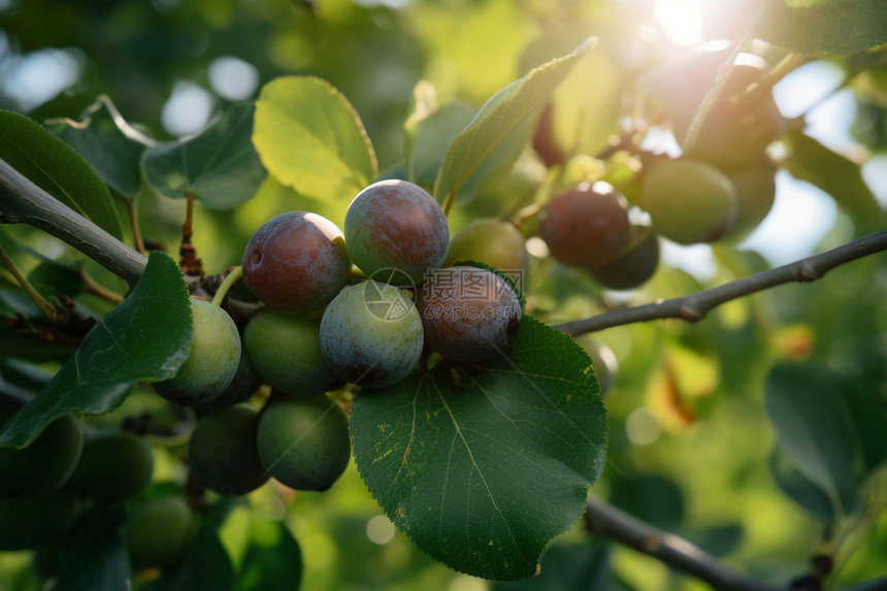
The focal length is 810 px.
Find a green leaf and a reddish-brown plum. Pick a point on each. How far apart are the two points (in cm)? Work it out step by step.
Green leaf: pixel (486, 453), depth ≈ 23.8 cm
Reddish-brown plum: pixel (296, 261), depth ≈ 23.4 cm
Offset in the image plane ≈ 7.8 cm
Depth offset = 23.8 - 23.4 = 0.4 cm
Straight-line distance = √(offset in the image plane² + depth offset²) = √(7.8² + 0.4²) = 7.8 cm
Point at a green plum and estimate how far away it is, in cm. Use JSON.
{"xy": [205, 358], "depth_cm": 22.0}
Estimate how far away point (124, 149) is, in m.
0.326
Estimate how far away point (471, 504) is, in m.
0.232
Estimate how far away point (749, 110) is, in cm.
30.6
